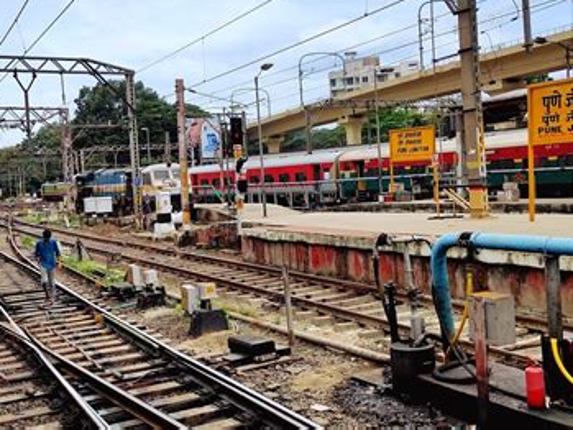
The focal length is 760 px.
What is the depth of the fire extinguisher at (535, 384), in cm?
587.9
